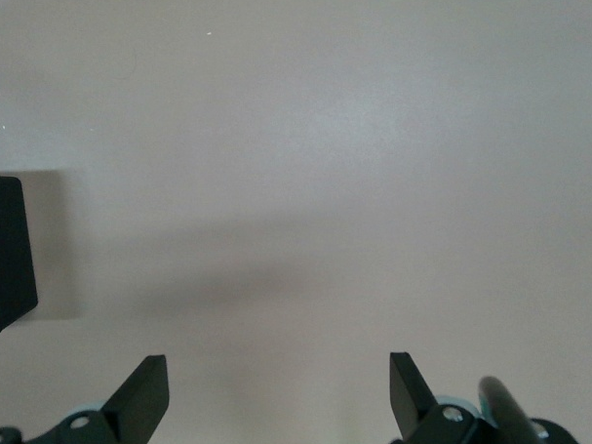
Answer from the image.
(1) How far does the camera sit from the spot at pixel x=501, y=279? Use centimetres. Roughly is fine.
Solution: 62 centimetres
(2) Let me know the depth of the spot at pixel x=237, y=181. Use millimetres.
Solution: 611 millimetres
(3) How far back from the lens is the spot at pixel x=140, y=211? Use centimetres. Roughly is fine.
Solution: 62 centimetres
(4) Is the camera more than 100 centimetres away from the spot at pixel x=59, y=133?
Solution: No
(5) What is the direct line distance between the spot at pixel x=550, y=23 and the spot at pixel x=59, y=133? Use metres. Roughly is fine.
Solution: 0.79 metres
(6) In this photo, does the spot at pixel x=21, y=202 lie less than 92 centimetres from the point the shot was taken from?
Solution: Yes
